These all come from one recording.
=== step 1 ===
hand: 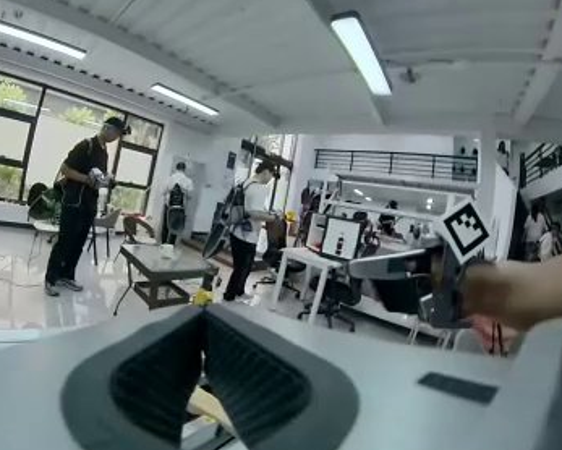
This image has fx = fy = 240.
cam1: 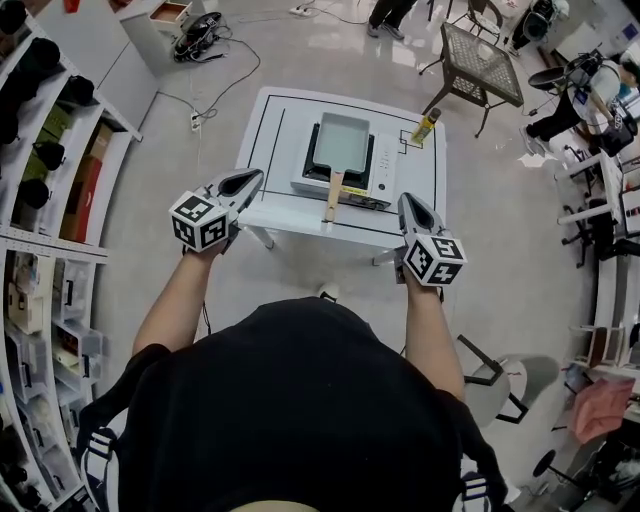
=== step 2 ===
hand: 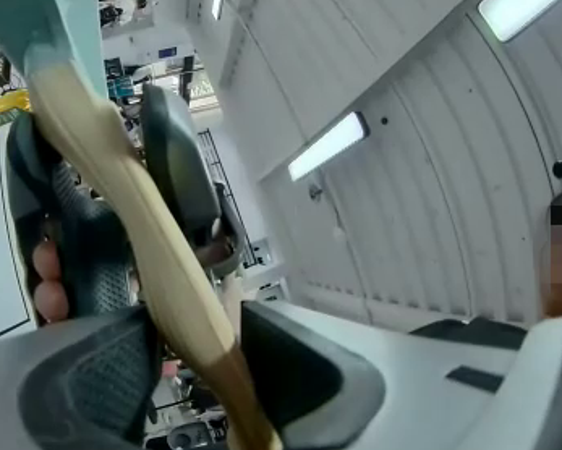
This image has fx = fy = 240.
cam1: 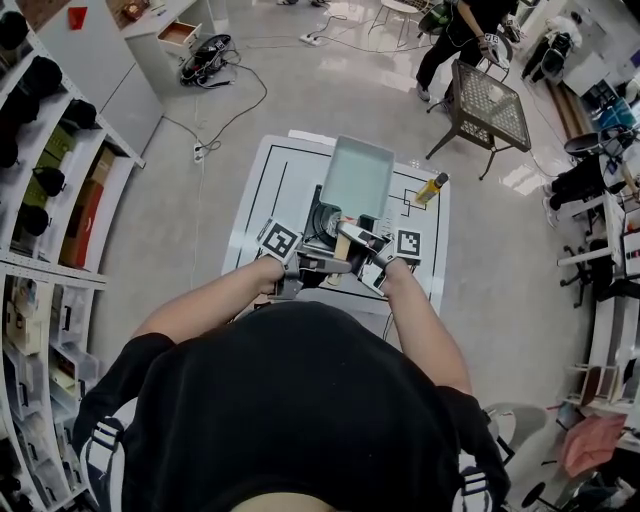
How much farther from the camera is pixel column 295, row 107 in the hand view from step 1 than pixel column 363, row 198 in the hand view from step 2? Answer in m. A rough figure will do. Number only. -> 1.3
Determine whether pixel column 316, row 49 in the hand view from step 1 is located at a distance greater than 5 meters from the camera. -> No
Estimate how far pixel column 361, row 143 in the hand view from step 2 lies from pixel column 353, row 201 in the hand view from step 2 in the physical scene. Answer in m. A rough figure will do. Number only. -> 0.6
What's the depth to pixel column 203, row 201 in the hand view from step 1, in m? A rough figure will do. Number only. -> 5.0
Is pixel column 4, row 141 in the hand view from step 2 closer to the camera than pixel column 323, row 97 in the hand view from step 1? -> Yes
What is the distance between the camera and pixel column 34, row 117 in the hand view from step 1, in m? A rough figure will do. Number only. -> 2.4
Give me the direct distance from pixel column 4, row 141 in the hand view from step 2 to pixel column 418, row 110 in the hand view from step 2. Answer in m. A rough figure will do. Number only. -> 2.2
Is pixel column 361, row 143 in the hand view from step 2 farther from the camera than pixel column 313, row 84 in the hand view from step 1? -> No
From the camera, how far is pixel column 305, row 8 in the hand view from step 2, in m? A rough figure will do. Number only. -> 1.9
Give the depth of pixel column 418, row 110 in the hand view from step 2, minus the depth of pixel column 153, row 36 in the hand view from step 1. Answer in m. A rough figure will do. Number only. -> -0.3
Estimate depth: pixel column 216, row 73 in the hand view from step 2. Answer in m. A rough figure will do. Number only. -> 3.6
